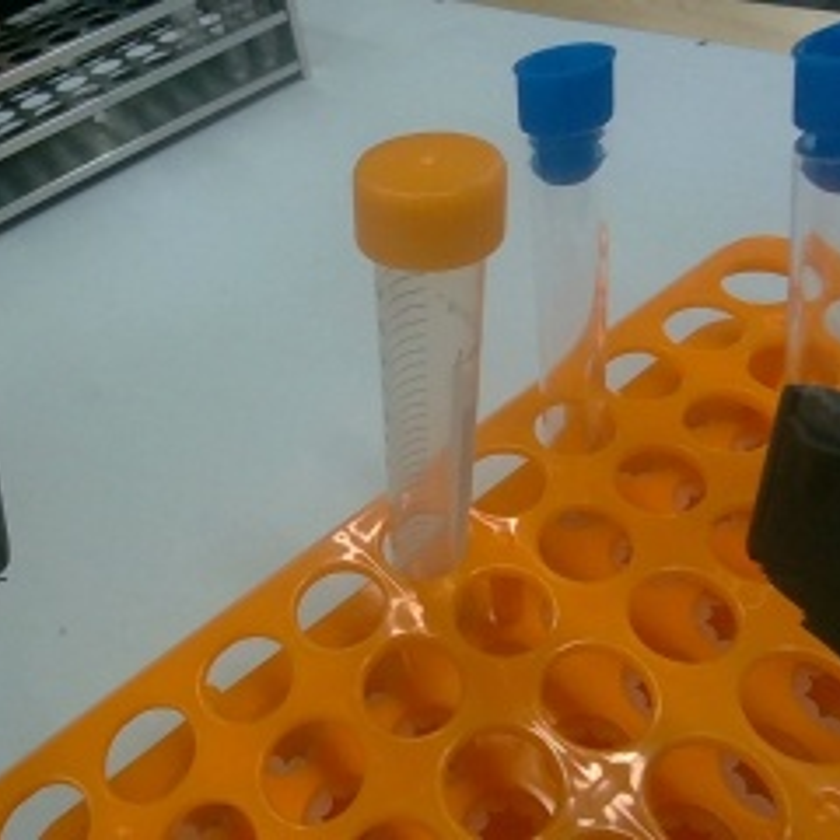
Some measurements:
Horizontally in the photo, is the path from the metal rack seen at (x=47, y=99) to the orange rack seen at (x=593, y=691) to the right or to the left? Answer in JSON. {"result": "right"}
As the camera sees it, how much left or right, up or down, and forward or back does the orange rack seen at (x=593, y=691) need to travel to get to the blue cap seen at (x=565, y=96)? I need it in inches. Count right and down and forward as positive. Answer in JSON. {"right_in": -0.3, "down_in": -4.0, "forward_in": -0.4}
Suppose the fingers open to 2 in. Is the orange cap seen at (x=428, y=176) narrow enough to slip between them? Answer in JSON. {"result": true}
Would getting the metal rack seen at (x=47, y=99) to the orange rack seen at (x=593, y=691) involve moving it closer to the camera or farther from the camera? Answer in JSON. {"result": "closer"}
Does the metal rack seen at (x=47, y=99) have to move farther from or closer to the camera to get to the orange cap seen at (x=428, y=176)? Answer in JSON. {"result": "closer"}
Given that the orange cap seen at (x=428, y=176) won't move, must the metal rack seen at (x=47, y=99) go left or right to reach it? Answer in JSON. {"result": "right"}
From the orange cap seen at (x=428, y=176), which vertical direction in the image leads to the orange rack seen at (x=593, y=691)? Say up or down. Answer in JSON. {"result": "down"}
